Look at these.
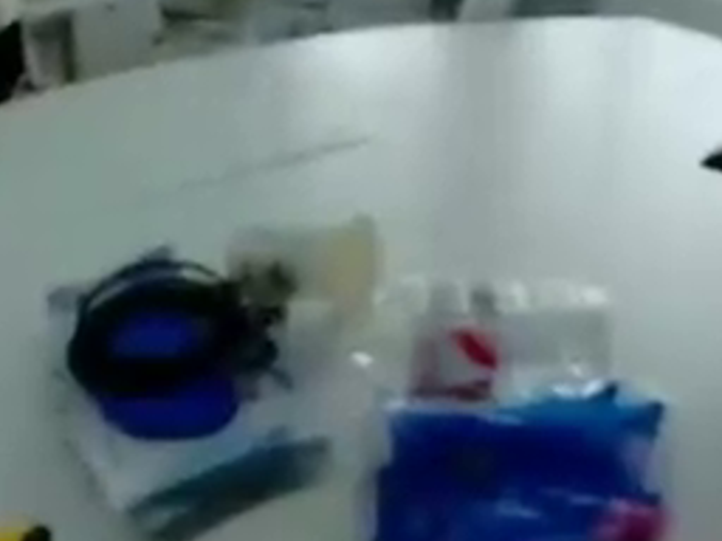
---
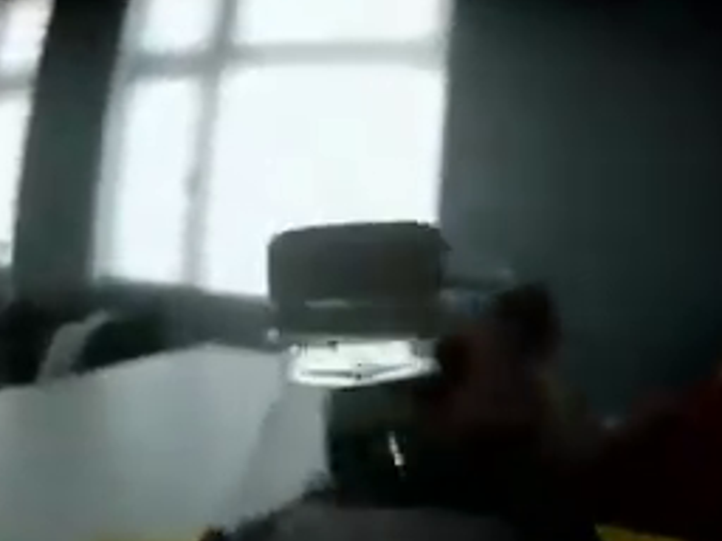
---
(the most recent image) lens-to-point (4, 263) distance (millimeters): 3080
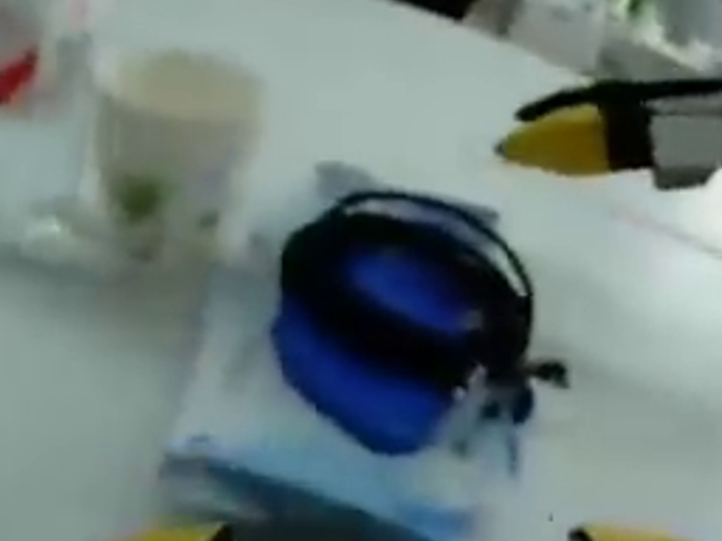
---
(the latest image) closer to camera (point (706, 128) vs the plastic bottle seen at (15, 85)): plastic bottle seen at (15, 85)
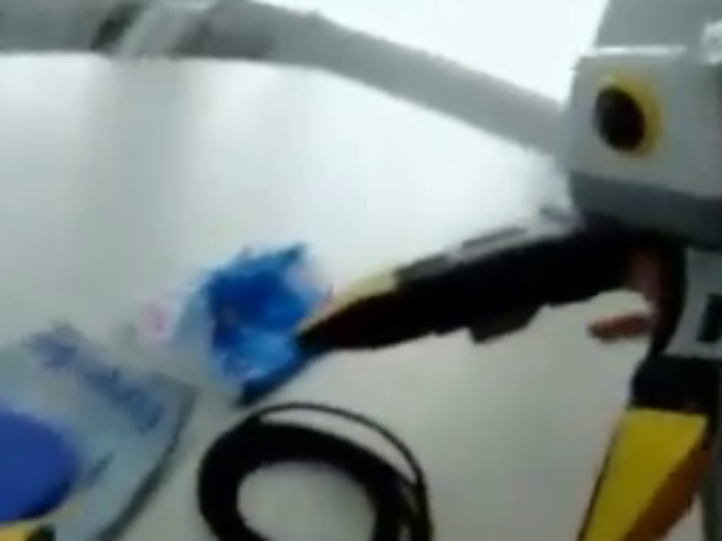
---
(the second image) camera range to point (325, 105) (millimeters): 2658
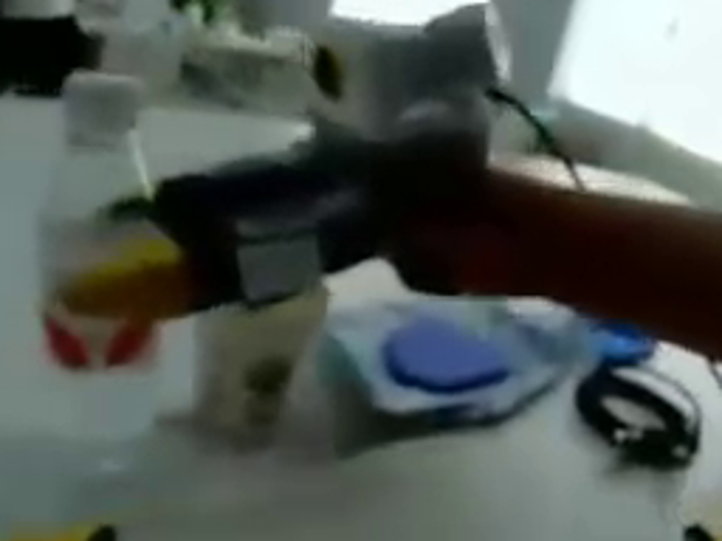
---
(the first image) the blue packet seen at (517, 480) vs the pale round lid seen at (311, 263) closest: blue packet
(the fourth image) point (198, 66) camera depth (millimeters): 1345
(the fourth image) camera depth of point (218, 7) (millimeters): 2623
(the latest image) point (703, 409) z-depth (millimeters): 457
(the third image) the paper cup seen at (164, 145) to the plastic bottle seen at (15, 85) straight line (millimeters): 64
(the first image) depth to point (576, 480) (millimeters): 240
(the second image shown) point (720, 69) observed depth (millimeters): 2178
